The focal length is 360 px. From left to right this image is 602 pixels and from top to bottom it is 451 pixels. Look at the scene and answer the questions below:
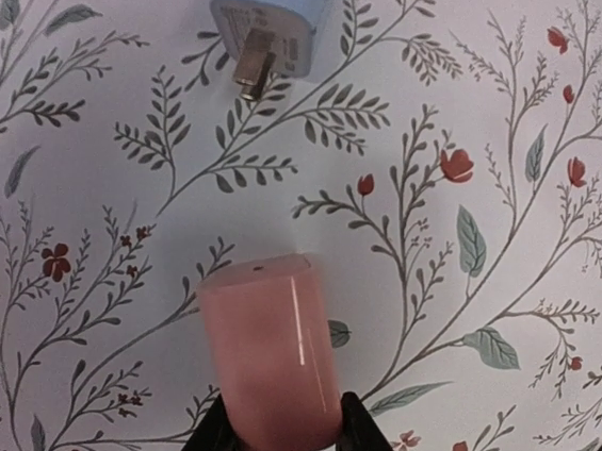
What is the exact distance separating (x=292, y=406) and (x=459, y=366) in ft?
0.240

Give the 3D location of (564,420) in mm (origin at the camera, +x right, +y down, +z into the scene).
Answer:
(117, 86, 115)

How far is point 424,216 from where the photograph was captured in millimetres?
112

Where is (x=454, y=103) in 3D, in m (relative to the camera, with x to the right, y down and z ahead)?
(0.053, -0.041, 0.112)

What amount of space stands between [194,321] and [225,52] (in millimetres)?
89

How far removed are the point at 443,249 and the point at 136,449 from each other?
134 millimetres

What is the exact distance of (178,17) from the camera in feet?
0.359

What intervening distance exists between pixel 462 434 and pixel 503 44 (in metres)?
0.149

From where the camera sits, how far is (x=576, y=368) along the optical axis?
115mm

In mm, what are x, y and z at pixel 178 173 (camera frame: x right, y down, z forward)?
(-39, -16, 110)

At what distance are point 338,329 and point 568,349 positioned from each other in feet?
0.324

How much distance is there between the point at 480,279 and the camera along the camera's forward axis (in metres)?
0.113

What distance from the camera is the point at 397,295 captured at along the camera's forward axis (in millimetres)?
112

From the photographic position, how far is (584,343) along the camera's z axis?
0.377ft

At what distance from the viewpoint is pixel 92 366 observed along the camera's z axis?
0.110 m

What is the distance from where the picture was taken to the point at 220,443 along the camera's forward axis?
68mm

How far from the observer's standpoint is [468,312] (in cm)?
11.3

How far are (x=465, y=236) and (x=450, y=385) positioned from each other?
5.3cm
